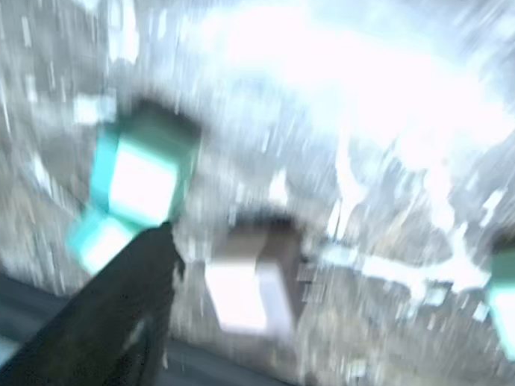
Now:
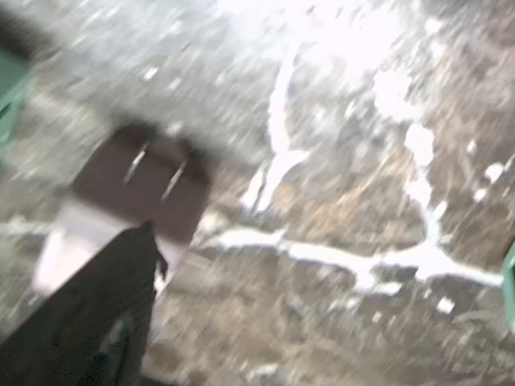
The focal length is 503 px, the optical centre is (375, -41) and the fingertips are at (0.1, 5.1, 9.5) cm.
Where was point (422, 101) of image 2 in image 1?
[431, 154]
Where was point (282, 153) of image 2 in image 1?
[347, 196]
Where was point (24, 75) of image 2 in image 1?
[196, 149]
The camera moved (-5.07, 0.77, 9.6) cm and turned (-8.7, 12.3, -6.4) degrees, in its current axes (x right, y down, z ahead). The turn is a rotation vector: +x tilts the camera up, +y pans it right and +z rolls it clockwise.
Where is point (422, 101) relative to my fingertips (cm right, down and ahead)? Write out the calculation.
In image 1: (431, 154)
Lens distortion: small
Without the rotation = (431, 154) rotated by (8.7, -12.3, 6.4) degrees = (305, 70)
Parallax in x = 305 - 422 = -117 px
Pixels from centre = 305 - 375 = -70 px
Depth = (focal length * move right - pixels from centre * move ahead) / parallax = (503 * (-5.07) - (-70) * 9.6) / (-117) = (-2550.21 - (-672)) / (-117) = -1878.21 / (-117) = 16.1 cm
Right of the camera ≈ 1.5 cm
Down from the camera ≈ 4.2 cm
Offset = (right, down, depth) - fingertips = (1.5, 4.2, 16.1) - (0.1, 5.1, 9.5) = (1.4, -0.9, 6.6) cm
Between the fingers? no
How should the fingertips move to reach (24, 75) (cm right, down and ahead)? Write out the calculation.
In image 1: (196, 149)
Lens distortion: small
Without the rotation = (196, 149) rotated by (8.7, -12.3, 6.4) degrees = (56, 53)
Parallax in x = 56 - 24 = 32 px
Pixels from centre = 56 - 375 = -319 px
Depth = (focal length * move right - pixels from centre * move ahead) / parallax = (503 * (-5.07) - (-319) * 9.6) / 32 = (-2550.21 - (-3062.4)) / 32 = 512.19 / 32 = 16.0 cm
Right of the camera ≈ -11.2 cm
Down from the camera ≈ 3.4 cm
Offset = (right, down, depth) - fingertips = (-11.2, 3.4, 16.0) - (0.1, 5.1, 9.5) = (-11.3, -1.7, 6.5) cm
Between the fingers? no
